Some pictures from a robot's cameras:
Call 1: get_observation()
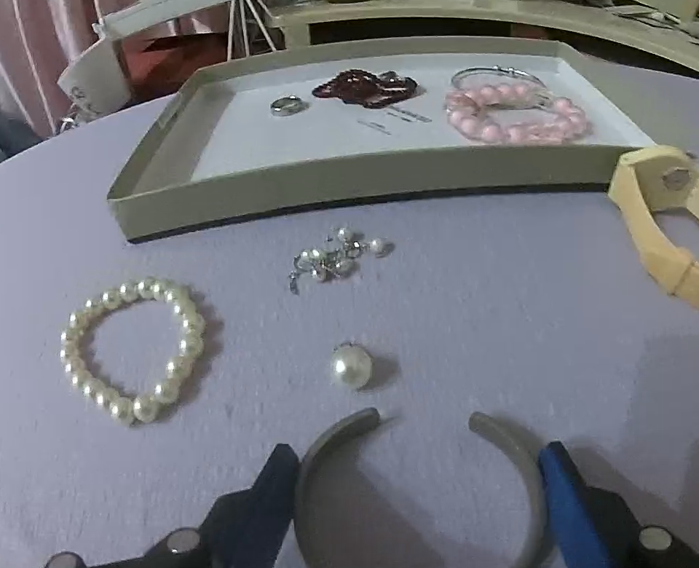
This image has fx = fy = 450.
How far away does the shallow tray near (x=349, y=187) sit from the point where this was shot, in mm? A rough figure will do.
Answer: Approx. 198 millimeters
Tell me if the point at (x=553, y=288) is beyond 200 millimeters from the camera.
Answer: No
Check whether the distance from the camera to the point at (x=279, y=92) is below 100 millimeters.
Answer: No
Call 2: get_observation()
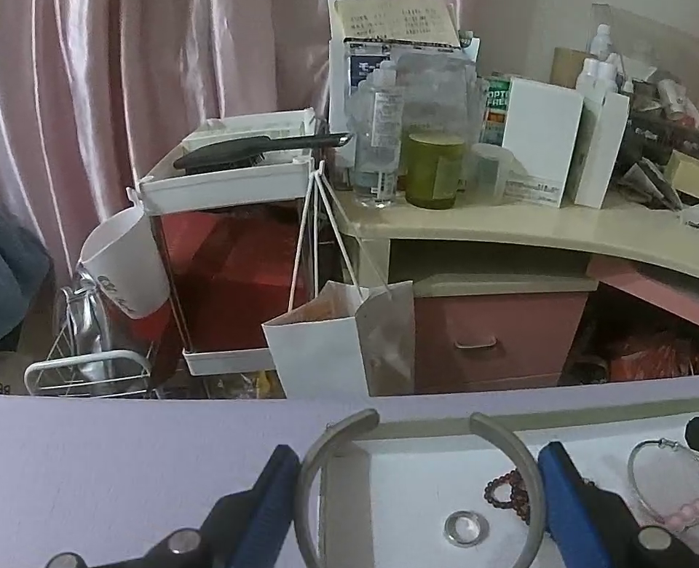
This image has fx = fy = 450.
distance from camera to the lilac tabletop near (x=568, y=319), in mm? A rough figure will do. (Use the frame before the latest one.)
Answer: Approx. 147 millimeters
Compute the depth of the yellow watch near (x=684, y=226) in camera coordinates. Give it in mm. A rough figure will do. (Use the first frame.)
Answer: Approx. 177 millimeters
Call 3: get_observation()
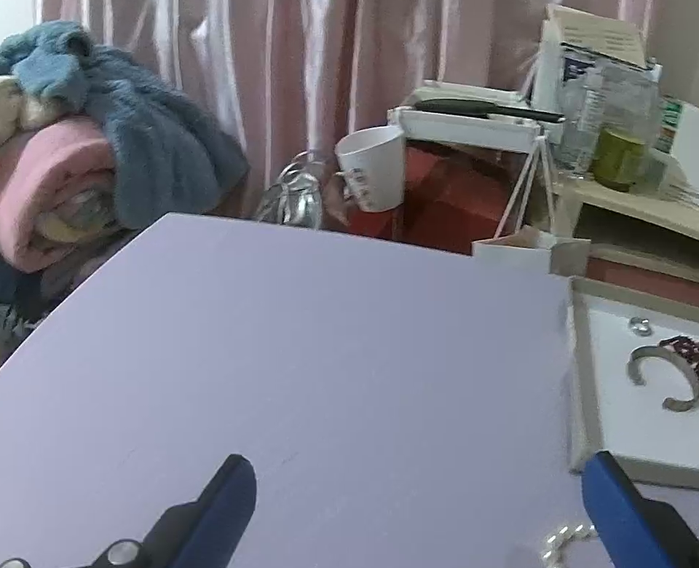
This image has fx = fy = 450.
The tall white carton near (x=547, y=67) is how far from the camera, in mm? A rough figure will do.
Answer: Approx. 703 millimeters
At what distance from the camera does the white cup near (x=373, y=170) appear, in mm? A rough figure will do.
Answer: Approx. 610 millimeters
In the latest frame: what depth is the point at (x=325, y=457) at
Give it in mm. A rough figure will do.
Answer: Approx. 249 millimeters
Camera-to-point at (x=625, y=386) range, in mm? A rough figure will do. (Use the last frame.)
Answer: Approx. 285 millimeters
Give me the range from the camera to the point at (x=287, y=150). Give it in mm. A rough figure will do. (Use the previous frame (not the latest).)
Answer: Approx. 551 millimeters
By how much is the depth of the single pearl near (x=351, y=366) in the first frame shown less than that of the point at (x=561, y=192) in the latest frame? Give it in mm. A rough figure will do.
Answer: 496 millimeters
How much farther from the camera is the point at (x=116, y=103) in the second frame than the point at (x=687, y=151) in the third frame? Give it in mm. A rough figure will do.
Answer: 122 millimeters
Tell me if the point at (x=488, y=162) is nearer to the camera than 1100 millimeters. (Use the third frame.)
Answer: Yes
